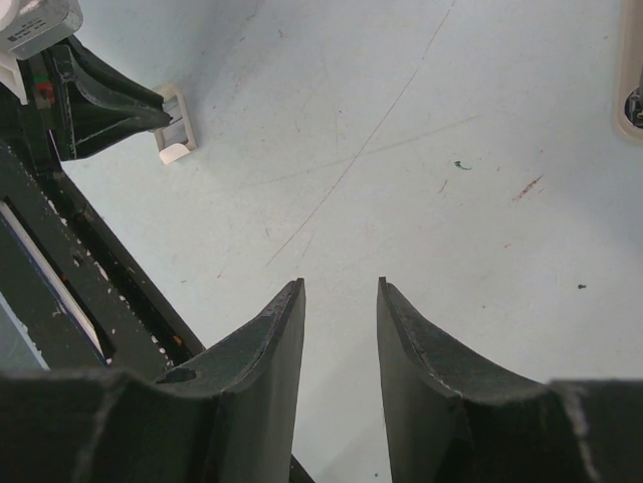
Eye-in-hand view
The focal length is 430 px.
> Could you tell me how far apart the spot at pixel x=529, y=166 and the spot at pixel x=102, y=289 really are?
39.1 cm
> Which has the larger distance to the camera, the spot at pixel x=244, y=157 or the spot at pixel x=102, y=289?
the spot at pixel x=102, y=289
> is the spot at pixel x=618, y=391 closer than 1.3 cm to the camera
no
